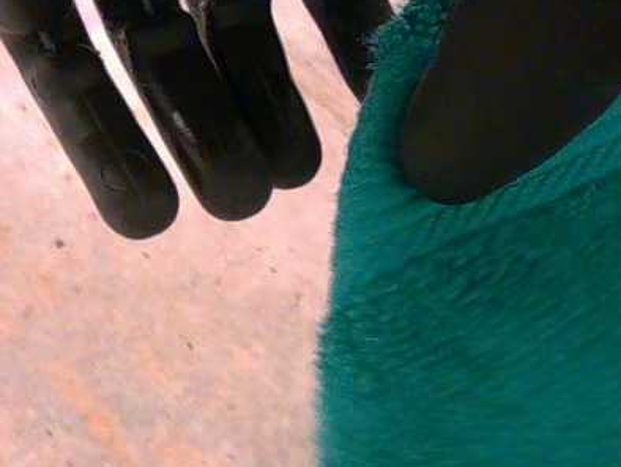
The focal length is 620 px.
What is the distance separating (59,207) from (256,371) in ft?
0.812

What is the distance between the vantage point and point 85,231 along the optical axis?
0.570m

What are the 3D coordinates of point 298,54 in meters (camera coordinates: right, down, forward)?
(-0.012, -0.177, 0.611)

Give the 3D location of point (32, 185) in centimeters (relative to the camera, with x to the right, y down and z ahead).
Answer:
(-26.9, -4.7, 59.2)

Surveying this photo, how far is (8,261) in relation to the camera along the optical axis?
568 millimetres

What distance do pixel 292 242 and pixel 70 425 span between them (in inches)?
9.50

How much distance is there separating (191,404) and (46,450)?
127 mm

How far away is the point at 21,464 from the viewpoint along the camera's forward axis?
0.507 metres

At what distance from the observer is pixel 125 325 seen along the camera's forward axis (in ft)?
1.761

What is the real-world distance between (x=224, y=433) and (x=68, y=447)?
131 millimetres

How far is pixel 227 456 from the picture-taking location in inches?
19.39

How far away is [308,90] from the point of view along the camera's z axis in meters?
0.596

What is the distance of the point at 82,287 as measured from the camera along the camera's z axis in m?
0.552

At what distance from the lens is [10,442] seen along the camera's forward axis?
20.23 inches

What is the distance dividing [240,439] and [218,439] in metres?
0.018

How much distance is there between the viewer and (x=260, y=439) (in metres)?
0.494

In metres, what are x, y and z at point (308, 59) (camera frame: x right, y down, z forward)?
(-0.002, -0.172, 0.606)

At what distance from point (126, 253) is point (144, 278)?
3.0 centimetres
